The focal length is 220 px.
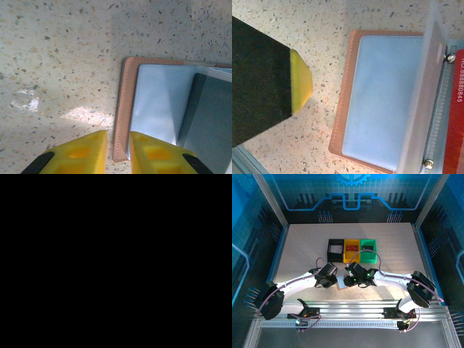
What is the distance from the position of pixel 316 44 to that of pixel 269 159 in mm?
126

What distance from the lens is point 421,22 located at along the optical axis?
0.16 meters

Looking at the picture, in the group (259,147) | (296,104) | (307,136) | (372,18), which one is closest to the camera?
(296,104)

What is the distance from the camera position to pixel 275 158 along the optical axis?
21.6 centimetres

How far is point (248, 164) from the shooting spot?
23.7 cm

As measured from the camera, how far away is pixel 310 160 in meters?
0.20

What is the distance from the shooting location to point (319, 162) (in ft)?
0.62

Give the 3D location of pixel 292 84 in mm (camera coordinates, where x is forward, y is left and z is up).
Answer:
(117, 30, 1)

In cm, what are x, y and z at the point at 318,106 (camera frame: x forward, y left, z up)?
(19.6, 2.7, -1.8)

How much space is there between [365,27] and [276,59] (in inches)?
3.61

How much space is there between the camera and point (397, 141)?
149mm

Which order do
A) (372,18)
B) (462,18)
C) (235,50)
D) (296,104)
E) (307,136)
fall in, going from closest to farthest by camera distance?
(235,50), (296,104), (462,18), (372,18), (307,136)

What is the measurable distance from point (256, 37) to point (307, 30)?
11.0 centimetres

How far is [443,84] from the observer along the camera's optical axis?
140 millimetres

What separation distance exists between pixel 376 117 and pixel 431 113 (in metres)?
0.04

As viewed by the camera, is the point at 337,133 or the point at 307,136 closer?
the point at 337,133

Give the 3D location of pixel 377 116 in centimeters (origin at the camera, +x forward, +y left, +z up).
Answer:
(15.9, -2.2, -2.2)

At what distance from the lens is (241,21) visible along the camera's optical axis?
0.10 m

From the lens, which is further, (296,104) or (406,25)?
(406,25)

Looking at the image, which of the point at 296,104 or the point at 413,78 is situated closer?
the point at 296,104

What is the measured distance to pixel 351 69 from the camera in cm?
17.9

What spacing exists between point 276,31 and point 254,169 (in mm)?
150

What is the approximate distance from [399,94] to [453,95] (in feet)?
0.12
